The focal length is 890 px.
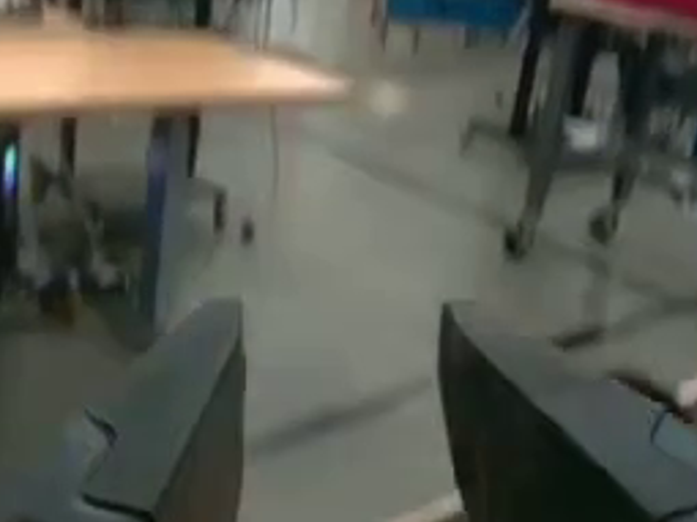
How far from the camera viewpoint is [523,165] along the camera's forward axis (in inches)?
178.16

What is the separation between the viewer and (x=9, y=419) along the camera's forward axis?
6.585 ft

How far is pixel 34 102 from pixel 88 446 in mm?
1719

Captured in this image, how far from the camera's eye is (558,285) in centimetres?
321.1

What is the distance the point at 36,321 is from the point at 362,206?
1.628 meters

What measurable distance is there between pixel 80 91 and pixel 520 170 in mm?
3025

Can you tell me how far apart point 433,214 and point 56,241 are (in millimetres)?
1594

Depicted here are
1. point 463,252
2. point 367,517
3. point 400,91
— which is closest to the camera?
point 367,517

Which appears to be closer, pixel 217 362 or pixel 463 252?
pixel 217 362

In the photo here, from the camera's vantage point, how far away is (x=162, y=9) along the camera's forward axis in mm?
2938

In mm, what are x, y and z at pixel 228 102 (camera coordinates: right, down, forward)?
(-269, -352, 1927)

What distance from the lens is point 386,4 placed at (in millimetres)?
5452

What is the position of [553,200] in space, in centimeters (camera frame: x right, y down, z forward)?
(90.9, -27.8, 407.4)

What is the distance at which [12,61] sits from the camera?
6.357 feet

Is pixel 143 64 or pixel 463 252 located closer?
pixel 143 64

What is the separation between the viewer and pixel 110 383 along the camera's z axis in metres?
2.219

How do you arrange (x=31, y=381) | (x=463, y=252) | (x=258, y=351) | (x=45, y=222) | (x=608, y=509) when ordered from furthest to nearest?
(x=463, y=252) → (x=45, y=222) → (x=258, y=351) → (x=31, y=381) → (x=608, y=509)

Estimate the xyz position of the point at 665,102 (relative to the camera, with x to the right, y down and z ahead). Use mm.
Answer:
(1243, -633, 3580)

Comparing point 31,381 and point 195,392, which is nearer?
point 195,392

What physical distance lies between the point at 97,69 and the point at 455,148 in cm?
294.3

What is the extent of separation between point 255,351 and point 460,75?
401.5 cm

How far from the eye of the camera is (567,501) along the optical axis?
0.248 ft

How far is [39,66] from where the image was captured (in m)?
1.921
